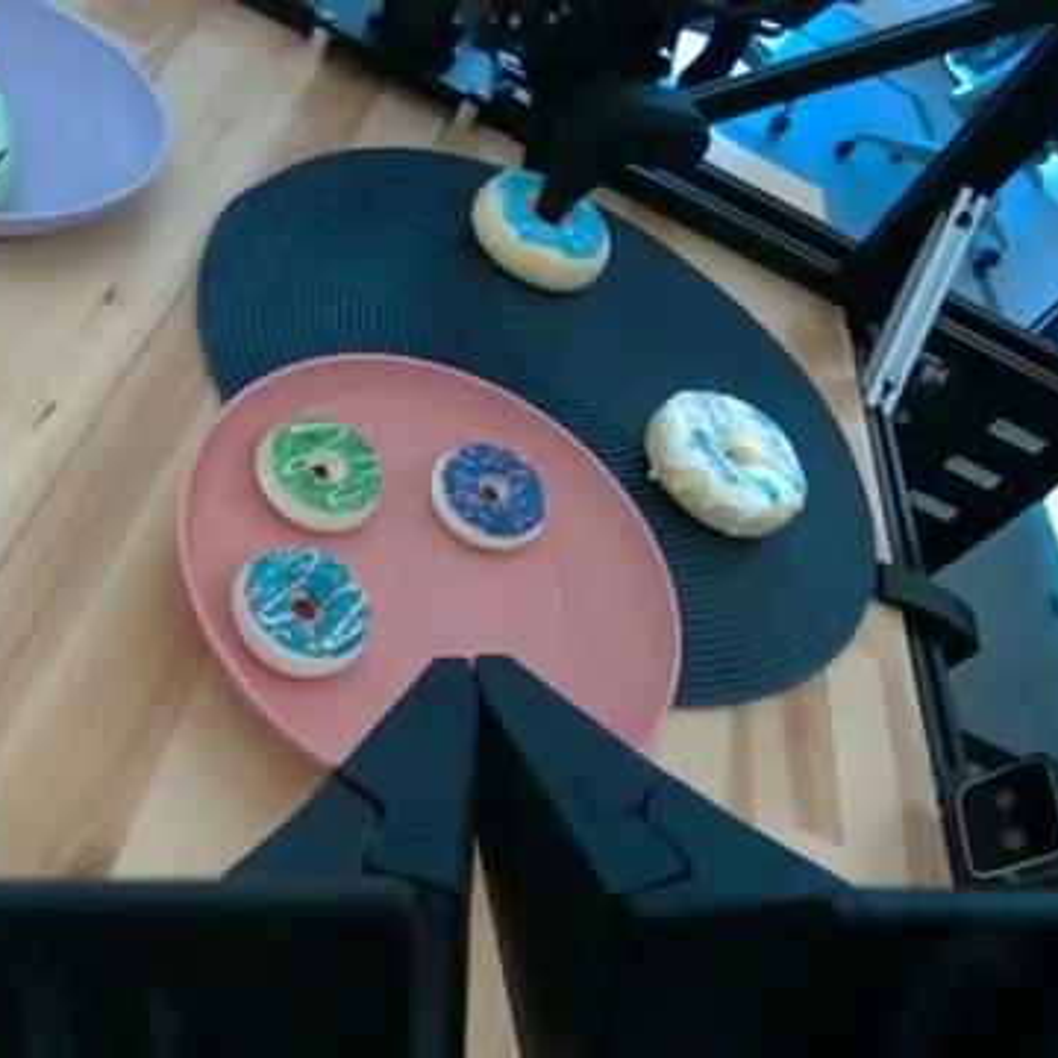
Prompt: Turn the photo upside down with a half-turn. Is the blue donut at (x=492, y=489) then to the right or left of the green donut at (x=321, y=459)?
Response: left

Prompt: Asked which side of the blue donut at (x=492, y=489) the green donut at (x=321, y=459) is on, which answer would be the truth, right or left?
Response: left

